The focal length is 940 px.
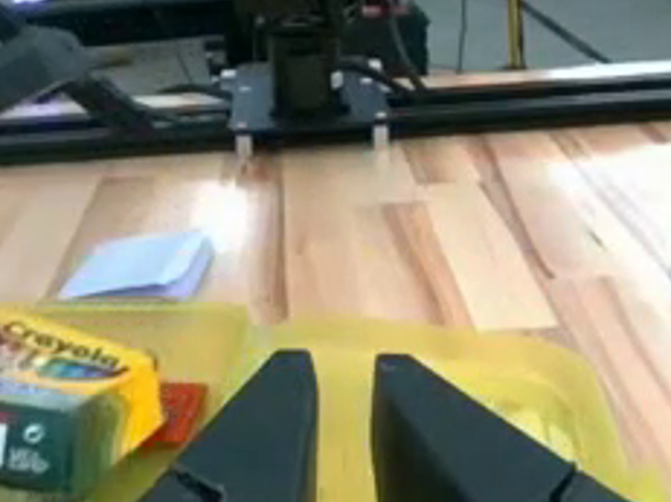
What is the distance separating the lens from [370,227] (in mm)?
604

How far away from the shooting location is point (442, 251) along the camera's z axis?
0.579 m

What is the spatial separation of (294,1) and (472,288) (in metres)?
0.281

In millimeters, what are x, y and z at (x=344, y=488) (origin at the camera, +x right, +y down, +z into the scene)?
(3, 94, 376)

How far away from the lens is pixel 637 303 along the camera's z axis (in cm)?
52.5

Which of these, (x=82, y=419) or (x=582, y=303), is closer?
(x=82, y=419)

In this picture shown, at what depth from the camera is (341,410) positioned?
0.424 m

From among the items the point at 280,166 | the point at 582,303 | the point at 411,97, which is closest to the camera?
the point at 582,303

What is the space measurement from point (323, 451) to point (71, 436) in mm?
124

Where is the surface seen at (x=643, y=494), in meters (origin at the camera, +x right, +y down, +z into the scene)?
(0.121, 0.096, 0.384)

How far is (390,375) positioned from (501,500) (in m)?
0.029

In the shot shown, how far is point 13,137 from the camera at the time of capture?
74.7 centimetres

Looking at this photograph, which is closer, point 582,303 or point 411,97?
point 582,303

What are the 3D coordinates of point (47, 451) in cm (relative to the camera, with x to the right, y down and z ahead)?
(-9.6, 6.7, 30.9)

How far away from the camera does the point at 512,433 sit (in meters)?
0.083

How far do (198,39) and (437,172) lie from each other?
0.504 meters

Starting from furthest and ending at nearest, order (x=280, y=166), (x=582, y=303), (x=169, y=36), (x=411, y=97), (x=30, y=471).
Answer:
(x=169, y=36) > (x=411, y=97) > (x=280, y=166) > (x=582, y=303) > (x=30, y=471)

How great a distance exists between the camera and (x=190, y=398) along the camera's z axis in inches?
15.68

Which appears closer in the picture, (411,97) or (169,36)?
(411,97)

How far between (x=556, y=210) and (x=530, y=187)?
0.137ft

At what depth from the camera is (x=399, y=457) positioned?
0.090 metres

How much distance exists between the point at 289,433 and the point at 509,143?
69.3 centimetres

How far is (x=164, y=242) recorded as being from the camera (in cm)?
56.6
